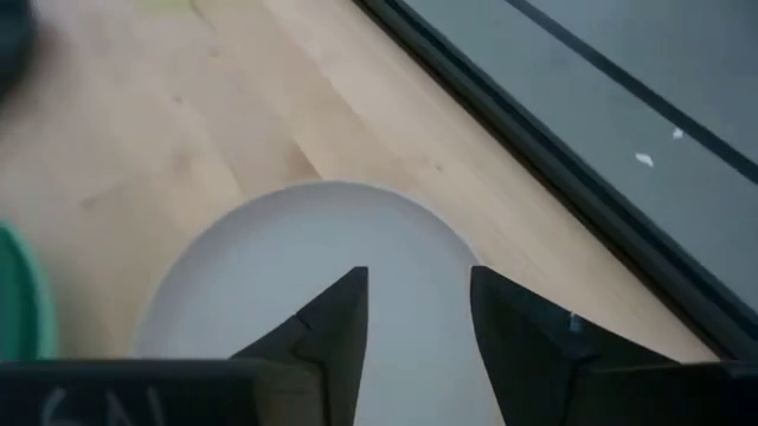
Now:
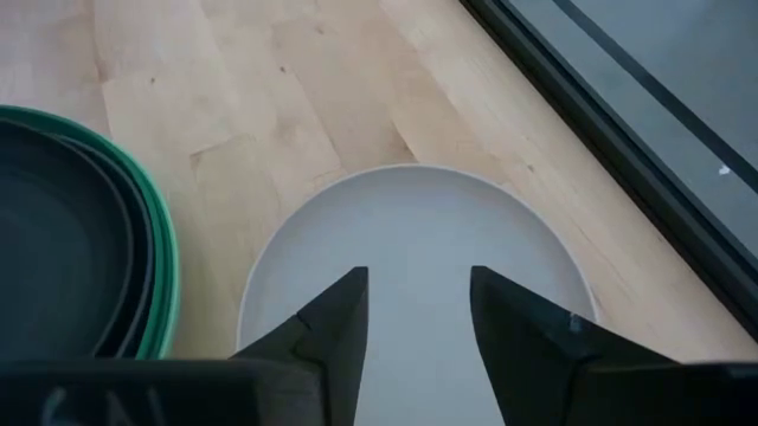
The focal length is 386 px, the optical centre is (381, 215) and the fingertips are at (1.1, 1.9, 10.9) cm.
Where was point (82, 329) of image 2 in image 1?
out of view
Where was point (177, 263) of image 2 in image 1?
[49, 318]
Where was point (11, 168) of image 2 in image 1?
out of view
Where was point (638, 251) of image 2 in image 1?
[555, 240]
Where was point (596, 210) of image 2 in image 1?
[508, 203]
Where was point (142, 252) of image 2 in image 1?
out of view
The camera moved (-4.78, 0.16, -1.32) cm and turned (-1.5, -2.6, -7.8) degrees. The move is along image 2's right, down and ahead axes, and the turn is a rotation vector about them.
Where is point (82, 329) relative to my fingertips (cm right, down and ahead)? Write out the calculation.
In image 1: out of view, so can't triangulate
Estimated depth ~ 17.3 cm
Right of the camera ~ -13.6 cm
Down from the camera ~ 5.2 cm
Offset = (right, down, depth) - fingertips = (-13.6, 5.2, 17.3) - (1.1, 1.9, 10.9) = (-14.7, 3.3, 6.4) cm
Between the fingers? no
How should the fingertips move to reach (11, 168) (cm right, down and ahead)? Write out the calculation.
In image 1: out of view, so can't triangulate
Estimated depth ~ 21.2 cm
Right of the camera ~ -20.6 cm
Down from the camera ~ -2.6 cm
Offset = (right, down, depth) - fingertips = (-20.6, -2.6, 21.2) - (1.1, 1.9, 10.9) = (-21.7, -4.5, 10.3) cm
Between the fingers? no
